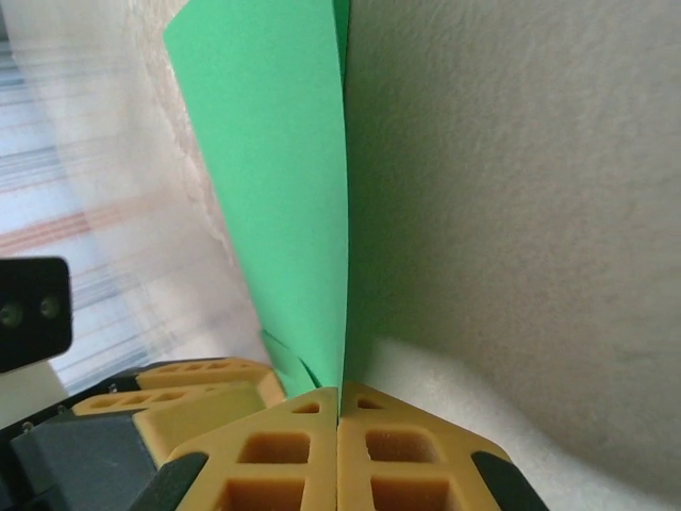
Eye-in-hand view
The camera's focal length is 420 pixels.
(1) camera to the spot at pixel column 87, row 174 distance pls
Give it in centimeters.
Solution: 42.5
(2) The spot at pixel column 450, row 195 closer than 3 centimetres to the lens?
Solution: Nope
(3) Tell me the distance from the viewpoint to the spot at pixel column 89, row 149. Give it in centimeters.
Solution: 36.1
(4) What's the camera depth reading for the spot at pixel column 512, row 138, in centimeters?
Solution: 6.4
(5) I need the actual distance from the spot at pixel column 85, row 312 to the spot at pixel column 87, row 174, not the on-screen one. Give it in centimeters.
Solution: 26.8
